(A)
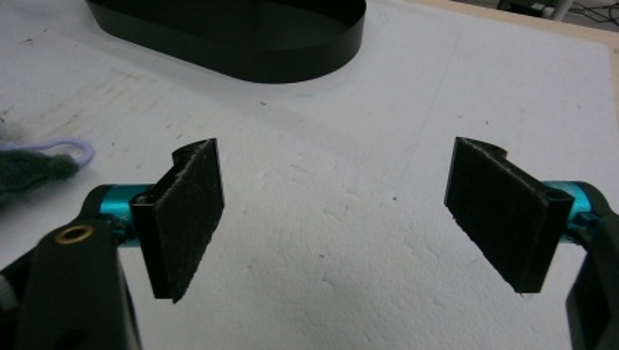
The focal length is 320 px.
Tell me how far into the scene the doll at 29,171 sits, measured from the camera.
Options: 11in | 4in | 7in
7in
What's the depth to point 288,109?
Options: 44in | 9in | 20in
9in
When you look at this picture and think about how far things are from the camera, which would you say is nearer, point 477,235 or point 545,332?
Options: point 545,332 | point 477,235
point 477,235
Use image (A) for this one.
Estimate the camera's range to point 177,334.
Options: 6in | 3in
6in
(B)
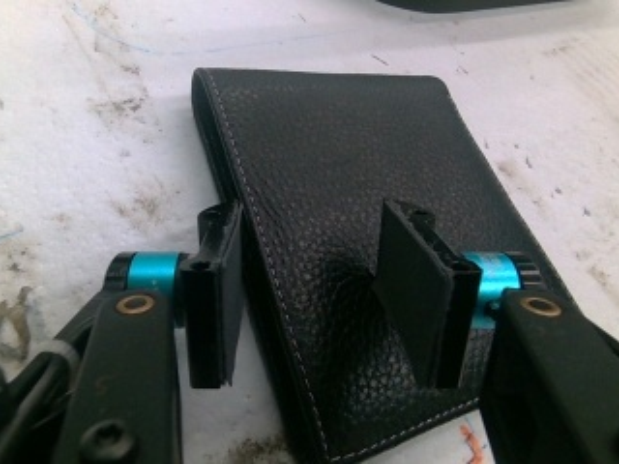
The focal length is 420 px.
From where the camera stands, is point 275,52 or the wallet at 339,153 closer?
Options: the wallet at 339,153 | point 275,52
the wallet at 339,153
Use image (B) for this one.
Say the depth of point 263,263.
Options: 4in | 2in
4in
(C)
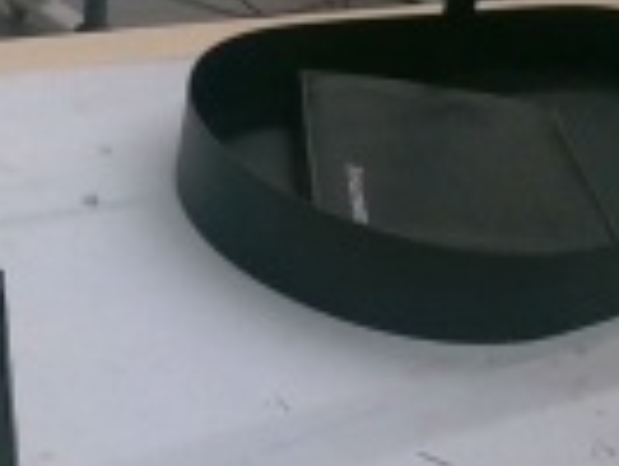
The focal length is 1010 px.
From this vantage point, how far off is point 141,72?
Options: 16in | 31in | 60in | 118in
16in
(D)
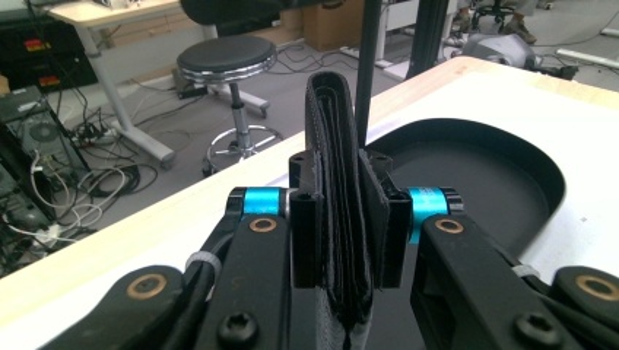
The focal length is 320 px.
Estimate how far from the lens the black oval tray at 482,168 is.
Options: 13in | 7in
13in
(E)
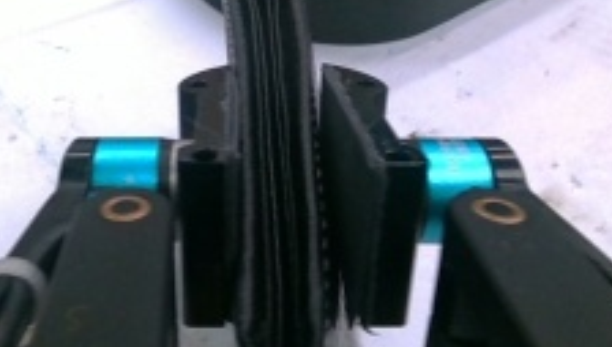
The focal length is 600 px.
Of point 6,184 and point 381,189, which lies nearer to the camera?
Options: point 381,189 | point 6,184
point 381,189
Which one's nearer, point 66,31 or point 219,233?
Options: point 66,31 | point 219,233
point 219,233
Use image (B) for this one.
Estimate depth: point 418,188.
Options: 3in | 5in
5in
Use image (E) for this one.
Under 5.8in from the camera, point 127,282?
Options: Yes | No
Yes
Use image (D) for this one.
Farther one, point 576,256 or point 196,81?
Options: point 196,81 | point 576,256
point 196,81
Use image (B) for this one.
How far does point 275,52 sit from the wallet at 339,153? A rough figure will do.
3in
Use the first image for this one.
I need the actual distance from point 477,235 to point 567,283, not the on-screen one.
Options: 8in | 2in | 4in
4in
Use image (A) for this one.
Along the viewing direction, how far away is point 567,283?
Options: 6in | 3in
6in
